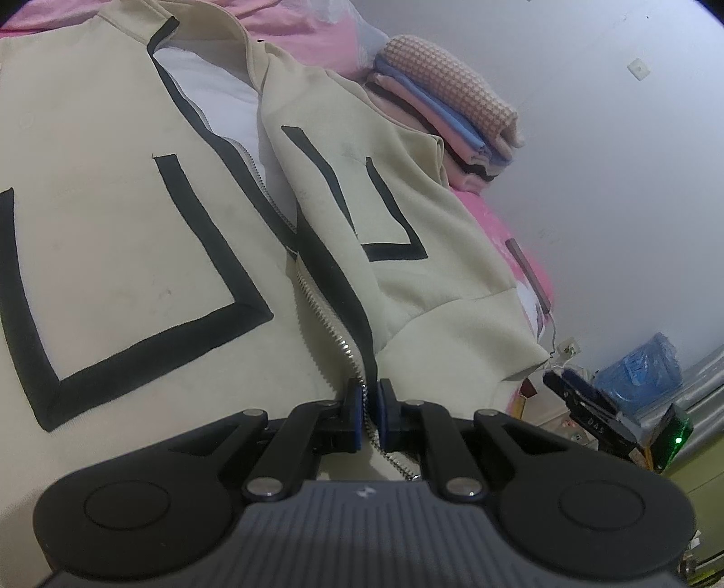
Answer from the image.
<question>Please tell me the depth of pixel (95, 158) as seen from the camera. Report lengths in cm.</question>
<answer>about 13.3 centimetres</answer>
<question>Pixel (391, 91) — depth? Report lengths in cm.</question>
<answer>about 55.5 centimetres</answer>
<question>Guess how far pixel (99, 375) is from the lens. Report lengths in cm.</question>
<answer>about 9.4 centimetres</answer>
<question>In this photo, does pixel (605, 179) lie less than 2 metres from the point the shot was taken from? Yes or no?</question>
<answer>yes</answer>
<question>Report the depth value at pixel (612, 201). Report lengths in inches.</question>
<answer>about 43.1 inches</answer>
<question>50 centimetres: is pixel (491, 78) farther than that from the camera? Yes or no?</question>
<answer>yes</answer>
